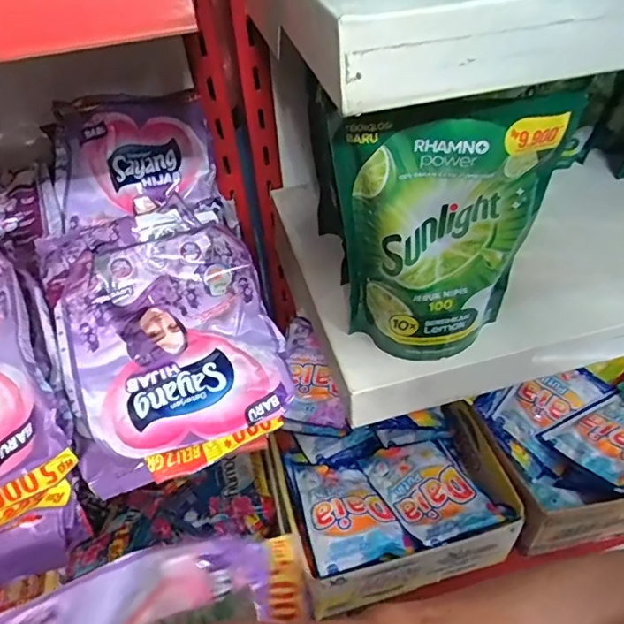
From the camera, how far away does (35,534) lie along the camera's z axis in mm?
344

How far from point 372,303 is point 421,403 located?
0.094 metres

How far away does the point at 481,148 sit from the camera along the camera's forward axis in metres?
0.310

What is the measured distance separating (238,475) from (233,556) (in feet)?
1.162

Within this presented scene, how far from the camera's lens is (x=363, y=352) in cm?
43.0

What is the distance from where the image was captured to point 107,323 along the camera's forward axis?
1.226 feet

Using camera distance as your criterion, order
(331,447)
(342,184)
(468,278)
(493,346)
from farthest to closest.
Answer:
(331,447), (493,346), (468,278), (342,184)

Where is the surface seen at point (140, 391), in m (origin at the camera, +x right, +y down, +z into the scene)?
(-0.117, 0.054, 0.355)

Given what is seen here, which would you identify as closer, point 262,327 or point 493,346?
point 262,327

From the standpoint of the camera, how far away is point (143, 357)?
368 mm

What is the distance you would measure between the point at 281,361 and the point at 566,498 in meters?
0.402

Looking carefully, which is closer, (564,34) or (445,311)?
(564,34)

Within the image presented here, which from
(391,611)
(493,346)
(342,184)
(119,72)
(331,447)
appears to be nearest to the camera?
(391,611)

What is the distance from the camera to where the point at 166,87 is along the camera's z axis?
51.5 cm

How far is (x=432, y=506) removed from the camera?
0.580m

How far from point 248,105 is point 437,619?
0.470 m

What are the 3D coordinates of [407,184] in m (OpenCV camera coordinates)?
(0.060, -0.080, 0.328)

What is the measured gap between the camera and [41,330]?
0.367m

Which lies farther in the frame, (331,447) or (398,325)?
(331,447)

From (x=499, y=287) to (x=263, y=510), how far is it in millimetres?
365

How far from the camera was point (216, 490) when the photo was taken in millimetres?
609

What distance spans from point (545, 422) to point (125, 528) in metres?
0.500

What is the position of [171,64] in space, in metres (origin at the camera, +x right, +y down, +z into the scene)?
(-0.134, -0.238, 0.500)
